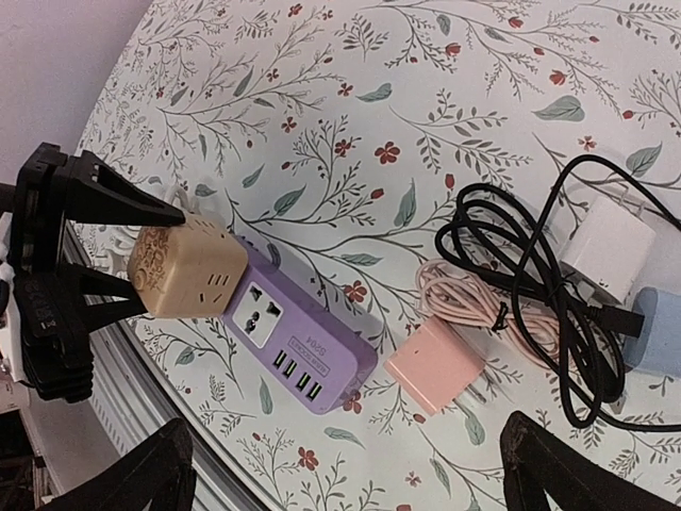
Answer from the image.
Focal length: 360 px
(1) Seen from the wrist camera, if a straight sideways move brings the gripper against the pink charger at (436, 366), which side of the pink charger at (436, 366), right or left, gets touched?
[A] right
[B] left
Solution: [B] left
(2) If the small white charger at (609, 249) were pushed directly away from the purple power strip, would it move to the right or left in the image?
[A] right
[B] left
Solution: [A] right
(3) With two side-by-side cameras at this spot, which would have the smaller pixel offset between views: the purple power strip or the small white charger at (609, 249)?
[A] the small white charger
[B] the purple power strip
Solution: [B] the purple power strip
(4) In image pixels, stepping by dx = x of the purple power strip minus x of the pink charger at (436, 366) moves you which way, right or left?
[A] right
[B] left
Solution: [B] left
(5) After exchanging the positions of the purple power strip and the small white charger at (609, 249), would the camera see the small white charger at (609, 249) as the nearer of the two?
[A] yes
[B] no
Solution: [B] no
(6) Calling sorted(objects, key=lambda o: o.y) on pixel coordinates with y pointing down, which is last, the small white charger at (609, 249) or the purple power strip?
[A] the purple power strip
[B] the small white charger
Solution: [A] the purple power strip
